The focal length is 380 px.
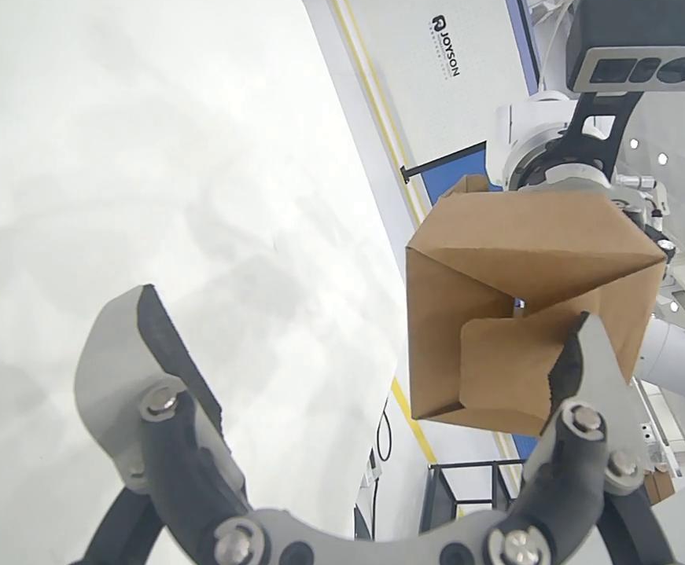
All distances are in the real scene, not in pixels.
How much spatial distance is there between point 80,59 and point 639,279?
1.101 feet

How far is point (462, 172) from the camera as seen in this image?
116.03 inches

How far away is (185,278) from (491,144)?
292mm

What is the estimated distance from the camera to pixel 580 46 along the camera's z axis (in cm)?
15.6

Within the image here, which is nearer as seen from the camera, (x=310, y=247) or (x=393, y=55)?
(x=310, y=247)

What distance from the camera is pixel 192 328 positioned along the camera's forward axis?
11.38 inches

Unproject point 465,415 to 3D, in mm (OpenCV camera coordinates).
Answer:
(53, 57, 155)

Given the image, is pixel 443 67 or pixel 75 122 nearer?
pixel 75 122

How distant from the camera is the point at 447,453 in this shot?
2.483 meters

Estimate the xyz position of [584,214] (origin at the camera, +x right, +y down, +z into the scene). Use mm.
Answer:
(94, -27, 137)

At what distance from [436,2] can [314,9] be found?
82.2cm

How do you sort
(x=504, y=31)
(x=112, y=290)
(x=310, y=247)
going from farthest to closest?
(x=504, y=31)
(x=310, y=247)
(x=112, y=290)

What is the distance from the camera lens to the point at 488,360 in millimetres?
134

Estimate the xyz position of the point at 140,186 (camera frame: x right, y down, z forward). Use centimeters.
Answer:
(-14.1, -6.7, 27.8)

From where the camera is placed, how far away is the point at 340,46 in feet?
8.445

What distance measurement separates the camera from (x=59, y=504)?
0.188 metres

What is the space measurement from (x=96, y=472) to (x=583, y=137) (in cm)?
35.6

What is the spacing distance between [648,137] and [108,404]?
291.16 inches

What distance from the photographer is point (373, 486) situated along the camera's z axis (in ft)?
5.319

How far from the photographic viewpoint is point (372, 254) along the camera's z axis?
64.7 centimetres

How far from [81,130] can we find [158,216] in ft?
0.224

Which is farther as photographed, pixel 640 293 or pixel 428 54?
pixel 428 54

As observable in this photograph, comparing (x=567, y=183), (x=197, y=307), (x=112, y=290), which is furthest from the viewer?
(x=197, y=307)
